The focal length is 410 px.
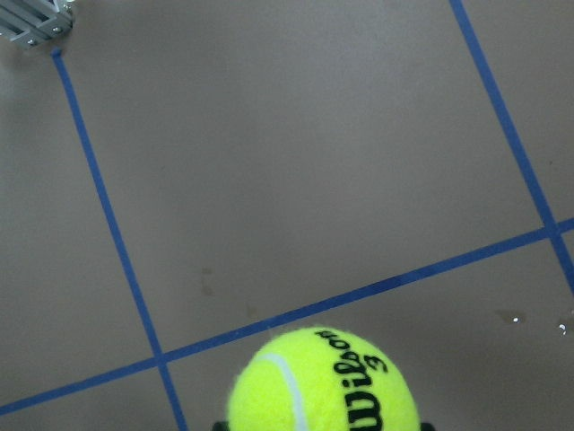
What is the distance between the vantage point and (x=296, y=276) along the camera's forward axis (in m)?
0.403

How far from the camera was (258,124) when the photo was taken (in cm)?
41.6

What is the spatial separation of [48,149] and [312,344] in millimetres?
433

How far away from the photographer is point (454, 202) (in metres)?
0.380

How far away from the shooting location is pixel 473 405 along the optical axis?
37.0 cm

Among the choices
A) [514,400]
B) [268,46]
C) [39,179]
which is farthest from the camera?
[39,179]

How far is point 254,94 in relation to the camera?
0.418 meters

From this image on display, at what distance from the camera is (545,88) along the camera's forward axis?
369 mm

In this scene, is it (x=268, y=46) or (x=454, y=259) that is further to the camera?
(x=268, y=46)

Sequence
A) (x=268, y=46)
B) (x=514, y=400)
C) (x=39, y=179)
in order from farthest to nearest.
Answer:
(x=39, y=179) > (x=268, y=46) > (x=514, y=400)

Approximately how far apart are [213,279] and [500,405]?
288mm

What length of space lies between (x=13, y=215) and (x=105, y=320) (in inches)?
6.33

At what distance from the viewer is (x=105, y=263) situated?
1.443 feet

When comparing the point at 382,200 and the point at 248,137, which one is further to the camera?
the point at 248,137

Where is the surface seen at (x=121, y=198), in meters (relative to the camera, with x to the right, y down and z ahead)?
(-0.176, -0.016, 0.439)

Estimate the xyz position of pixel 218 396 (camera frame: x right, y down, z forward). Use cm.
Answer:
(-6.9, 18.2, 41.3)

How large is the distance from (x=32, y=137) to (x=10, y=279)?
0.526ft

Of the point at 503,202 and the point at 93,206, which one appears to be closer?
the point at 503,202

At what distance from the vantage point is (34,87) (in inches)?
18.27

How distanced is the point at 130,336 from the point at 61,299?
0.295ft

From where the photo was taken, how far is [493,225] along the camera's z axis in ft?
1.223

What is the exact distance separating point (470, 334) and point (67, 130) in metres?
0.460

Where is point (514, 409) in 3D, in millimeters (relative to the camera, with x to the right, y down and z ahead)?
(201, 172, 364)
